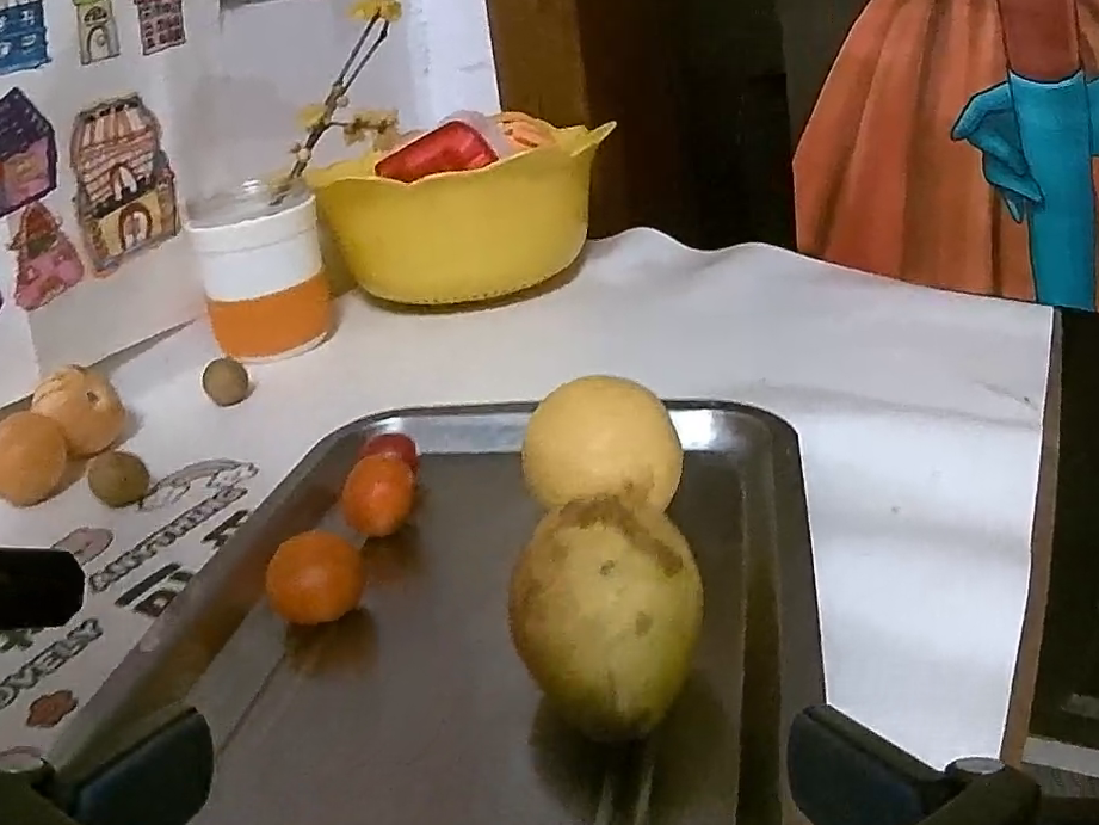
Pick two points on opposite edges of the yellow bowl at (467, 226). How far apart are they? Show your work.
Physical size ≈ 16.6 cm
Edges: (336, 240), (587, 205)
Size in the image = √((587 − 336)² + (240 − 205)²) = 253 px
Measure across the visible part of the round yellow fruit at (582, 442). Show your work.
Physical size ≈ 5.4 cm
Edges: (524, 438), (682, 449)
Size in the image = √((682 − 524)² + (449 − 438)²) = 158 px
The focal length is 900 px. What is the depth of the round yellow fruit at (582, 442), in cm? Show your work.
Distance from the camera = focal length × physical size / size in the image = 900 × 5.4 / 158 = 30.8 cm
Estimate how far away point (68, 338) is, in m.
0.47
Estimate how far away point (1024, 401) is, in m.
0.37
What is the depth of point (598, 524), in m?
0.23
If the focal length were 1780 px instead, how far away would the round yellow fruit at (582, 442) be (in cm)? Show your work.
Distance from the camera = focal length × physical size / size in the image = 1780 × 5.4 / 158 = 60.8 cm
